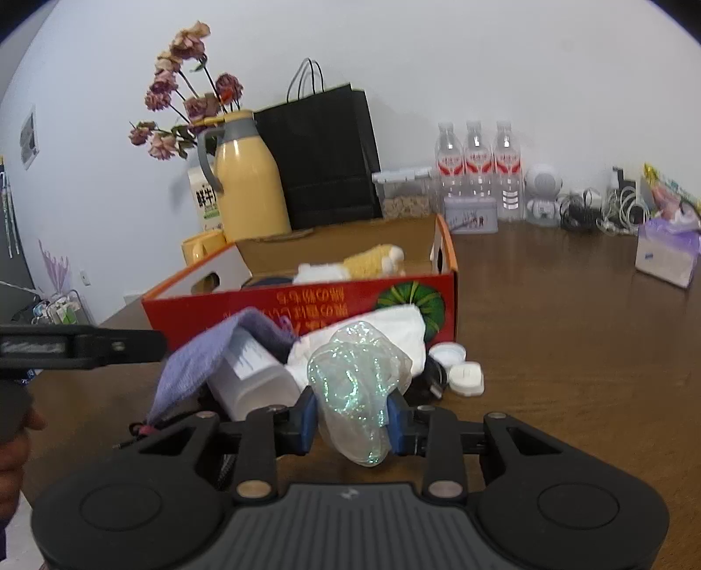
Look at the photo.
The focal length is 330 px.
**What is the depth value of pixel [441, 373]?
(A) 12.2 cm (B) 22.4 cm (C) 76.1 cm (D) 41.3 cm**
B

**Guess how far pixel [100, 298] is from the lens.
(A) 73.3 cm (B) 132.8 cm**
B

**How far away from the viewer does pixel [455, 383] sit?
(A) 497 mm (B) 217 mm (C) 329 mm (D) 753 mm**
B

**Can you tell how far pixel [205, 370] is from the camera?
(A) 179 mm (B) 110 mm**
A

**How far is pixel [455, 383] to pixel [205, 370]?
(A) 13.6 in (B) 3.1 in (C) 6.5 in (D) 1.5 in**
C

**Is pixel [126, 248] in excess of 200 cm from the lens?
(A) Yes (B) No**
B

